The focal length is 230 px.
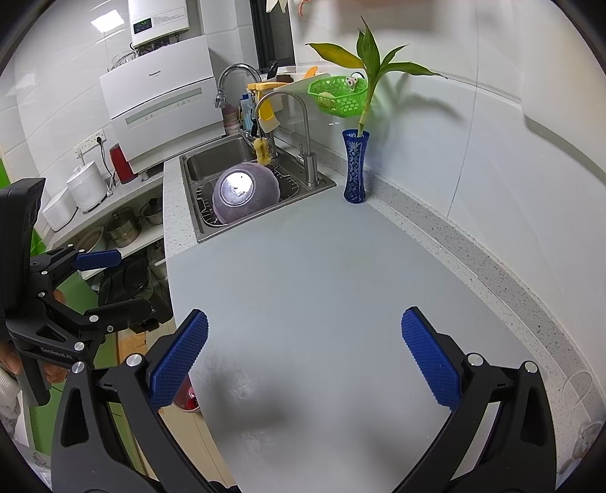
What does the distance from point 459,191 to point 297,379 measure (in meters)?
0.42

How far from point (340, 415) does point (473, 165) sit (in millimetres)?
444

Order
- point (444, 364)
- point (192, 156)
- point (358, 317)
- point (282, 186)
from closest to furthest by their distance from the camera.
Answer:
point (444, 364) < point (358, 317) < point (282, 186) < point (192, 156)

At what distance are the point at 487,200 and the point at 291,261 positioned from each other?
0.39 m

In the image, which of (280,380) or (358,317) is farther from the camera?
(358,317)

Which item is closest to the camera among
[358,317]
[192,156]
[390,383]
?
[390,383]

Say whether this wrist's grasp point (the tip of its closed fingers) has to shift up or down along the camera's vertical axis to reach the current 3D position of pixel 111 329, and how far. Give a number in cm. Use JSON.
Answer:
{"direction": "down", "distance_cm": 1.9}

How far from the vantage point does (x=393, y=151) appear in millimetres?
468

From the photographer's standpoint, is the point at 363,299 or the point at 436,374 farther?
the point at 363,299

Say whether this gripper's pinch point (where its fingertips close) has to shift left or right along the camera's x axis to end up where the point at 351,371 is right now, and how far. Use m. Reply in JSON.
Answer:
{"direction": "right", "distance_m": 0.069}

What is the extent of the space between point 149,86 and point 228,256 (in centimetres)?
95.7

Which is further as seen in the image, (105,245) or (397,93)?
(105,245)

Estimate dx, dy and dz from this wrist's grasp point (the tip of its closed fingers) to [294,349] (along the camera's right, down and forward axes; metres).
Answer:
(-0.014, 0.121, 0.202)

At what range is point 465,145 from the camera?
30.0 centimetres

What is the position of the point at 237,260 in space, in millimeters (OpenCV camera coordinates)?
(-136, 30, 472)

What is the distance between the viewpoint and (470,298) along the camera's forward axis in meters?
0.34

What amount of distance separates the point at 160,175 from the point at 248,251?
92.1 centimetres

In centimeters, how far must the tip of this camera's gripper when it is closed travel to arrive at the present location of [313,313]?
25.5

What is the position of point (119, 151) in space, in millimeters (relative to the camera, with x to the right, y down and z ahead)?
(-1035, -531, 930)

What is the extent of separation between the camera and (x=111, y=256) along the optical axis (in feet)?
0.63

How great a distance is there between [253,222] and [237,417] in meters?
0.43

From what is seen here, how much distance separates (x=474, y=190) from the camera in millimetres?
324

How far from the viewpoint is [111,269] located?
1148 mm

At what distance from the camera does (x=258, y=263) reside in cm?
46.1

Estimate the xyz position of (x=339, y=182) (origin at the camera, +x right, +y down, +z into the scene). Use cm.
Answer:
(10.5, -18.4, 65.0)

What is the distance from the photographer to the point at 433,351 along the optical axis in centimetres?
7.3

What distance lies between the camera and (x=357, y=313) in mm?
363
